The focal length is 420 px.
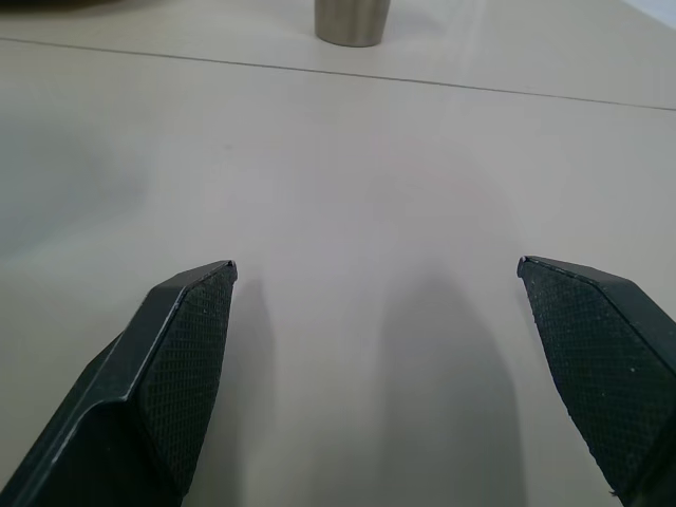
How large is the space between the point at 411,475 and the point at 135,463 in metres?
0.06

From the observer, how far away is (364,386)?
10.2 cm

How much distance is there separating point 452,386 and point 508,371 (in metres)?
0.02

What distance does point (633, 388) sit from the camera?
63 mm

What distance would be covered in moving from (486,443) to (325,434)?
0.120 feet

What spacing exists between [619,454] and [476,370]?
43 mm

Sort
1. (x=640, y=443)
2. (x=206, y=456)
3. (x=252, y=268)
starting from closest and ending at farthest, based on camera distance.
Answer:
(x=640, y=443) < (x=206, y=456) < (x=252, y=268)

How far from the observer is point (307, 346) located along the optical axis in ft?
0.35

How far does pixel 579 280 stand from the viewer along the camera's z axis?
0.257 ft

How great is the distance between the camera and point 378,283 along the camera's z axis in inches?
4.89

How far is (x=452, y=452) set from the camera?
0.09 m

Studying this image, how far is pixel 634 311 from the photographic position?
0.07 meters

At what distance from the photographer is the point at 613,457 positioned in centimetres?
6.7

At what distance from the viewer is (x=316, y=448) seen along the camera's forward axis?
9.1 cm

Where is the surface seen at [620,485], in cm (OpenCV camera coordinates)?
(4.5, 3.7, 6.5)

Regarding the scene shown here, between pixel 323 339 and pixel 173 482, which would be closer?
pixel 173 482

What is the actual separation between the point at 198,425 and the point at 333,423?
0.03 metres

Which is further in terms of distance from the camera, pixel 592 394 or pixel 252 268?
pixel 252 268

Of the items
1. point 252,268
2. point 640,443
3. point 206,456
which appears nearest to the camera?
point 640,443

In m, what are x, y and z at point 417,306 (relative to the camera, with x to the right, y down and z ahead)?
(0.024, 0.015, 0.119)

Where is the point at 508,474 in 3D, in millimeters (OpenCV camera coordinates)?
(38, 48, 89)

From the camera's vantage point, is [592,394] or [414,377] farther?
[414,377]

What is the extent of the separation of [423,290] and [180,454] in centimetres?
8.0
